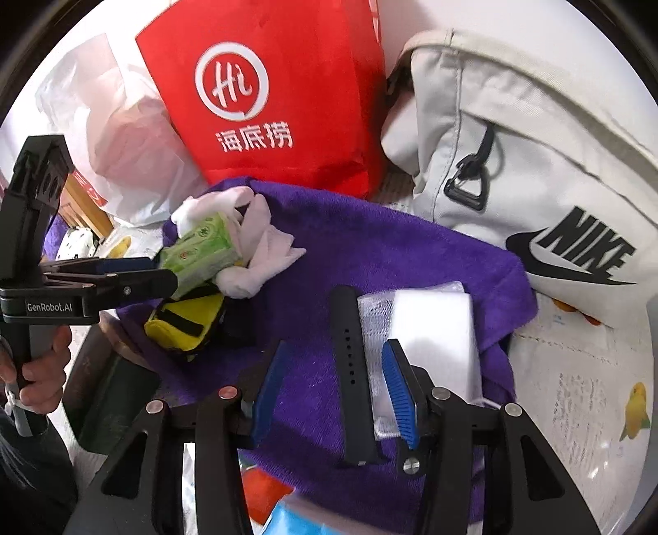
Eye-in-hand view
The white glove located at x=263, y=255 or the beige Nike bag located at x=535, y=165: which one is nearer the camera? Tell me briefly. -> The beige Nike bag, by the look of it.
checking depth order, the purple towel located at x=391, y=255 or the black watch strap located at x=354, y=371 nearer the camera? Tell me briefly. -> That would be the black watch strap.
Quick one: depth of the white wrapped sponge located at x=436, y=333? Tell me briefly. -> It's 0.134m away.
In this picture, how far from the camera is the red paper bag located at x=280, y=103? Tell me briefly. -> About 0.176m.
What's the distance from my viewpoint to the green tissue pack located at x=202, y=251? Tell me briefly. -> It's roughly 0.174m from the lens.
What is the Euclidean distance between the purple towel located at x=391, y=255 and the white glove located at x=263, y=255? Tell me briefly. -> They're about 0.109m apart.
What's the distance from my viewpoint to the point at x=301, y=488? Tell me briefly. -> That's 0.121m.
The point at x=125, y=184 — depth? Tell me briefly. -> Close to 0.231m.
